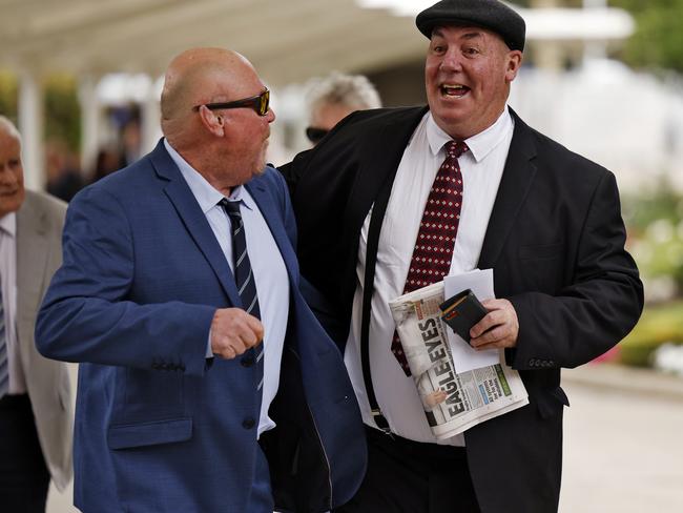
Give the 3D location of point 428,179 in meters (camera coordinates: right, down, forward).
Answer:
(0.26, -0.23, 3.78)

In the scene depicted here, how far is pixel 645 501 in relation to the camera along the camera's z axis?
7465 mm

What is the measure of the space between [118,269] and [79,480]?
58cm

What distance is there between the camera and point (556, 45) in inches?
880

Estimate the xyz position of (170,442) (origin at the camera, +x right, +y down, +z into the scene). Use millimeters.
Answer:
(-428, 465, 3148)

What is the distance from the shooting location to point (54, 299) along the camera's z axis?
9.85 feet

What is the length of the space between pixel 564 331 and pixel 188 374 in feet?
3.47

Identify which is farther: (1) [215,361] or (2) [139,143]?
(2) [139,143]

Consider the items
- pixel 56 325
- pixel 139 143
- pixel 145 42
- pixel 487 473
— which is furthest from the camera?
pixel 139 143

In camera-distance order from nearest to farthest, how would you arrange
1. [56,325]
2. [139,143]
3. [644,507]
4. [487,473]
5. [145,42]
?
[56,325] → [487,473] → [644,507] → [145,42] → [139,143]

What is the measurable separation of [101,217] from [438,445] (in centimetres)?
128

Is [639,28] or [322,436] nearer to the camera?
[322,436]

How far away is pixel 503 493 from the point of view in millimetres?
3580

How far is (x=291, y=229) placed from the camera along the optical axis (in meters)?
3.76

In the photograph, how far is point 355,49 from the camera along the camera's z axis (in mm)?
26438

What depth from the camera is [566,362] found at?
348 cm

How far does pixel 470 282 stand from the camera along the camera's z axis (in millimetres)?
3322

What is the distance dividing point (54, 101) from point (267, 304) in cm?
3006

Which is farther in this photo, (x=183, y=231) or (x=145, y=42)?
(x=145, y=42)

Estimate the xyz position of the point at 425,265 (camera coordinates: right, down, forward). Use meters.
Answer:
(0.24, 0.03, 3.65)

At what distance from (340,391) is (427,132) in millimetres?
853

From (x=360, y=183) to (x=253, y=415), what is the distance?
915mm

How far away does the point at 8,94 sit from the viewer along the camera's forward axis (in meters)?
30.0
